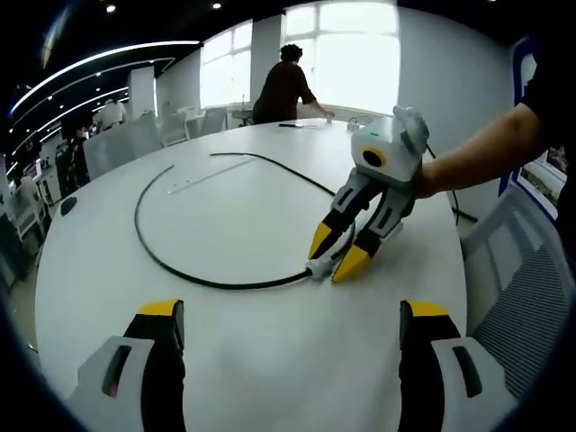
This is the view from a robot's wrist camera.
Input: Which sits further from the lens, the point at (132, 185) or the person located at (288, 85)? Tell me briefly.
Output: The person located at (288, 85), I'd say.
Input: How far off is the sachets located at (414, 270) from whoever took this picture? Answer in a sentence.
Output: I don't see any sachets in this image.
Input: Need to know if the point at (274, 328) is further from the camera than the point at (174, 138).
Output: No.
